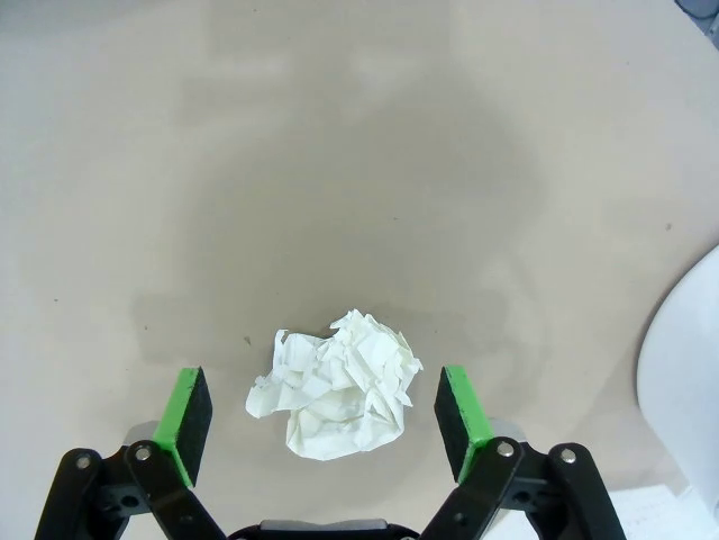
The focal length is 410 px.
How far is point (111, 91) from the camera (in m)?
0.11
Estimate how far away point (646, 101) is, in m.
0.12
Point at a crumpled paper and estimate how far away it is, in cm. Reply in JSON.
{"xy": [335, 396], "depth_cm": 13.8}
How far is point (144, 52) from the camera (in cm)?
10.4
